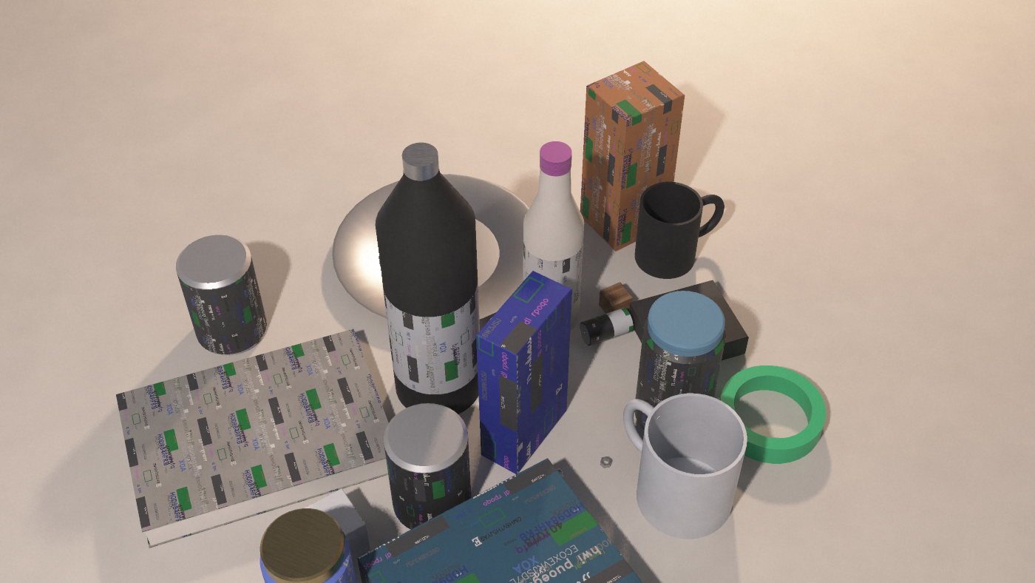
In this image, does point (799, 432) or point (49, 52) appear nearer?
point (799, 432)

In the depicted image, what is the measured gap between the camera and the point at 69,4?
1689 mm

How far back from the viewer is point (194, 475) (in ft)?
3.743

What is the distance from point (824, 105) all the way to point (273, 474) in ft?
2.748

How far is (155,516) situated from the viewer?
1.112 metres

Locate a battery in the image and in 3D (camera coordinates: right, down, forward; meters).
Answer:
(606,326), at (0.092, 0.036, 1.268)

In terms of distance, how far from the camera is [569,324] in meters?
1.123

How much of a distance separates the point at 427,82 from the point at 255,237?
333mm

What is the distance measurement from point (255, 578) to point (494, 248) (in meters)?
0.458

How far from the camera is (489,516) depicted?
42.49 inches

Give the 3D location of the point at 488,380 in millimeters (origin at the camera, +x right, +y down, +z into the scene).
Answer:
(-26, 79, 1091)

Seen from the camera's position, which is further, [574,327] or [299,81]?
[299,81]

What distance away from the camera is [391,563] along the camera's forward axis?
104.8cm

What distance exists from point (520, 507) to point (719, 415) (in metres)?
0.200

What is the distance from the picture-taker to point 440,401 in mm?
1198

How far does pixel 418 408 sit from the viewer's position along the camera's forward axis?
1092 millimetres

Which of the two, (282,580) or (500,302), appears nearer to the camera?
(282,580)

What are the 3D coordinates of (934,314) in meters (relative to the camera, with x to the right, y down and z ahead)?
(0.446, 0.025, 1.309)
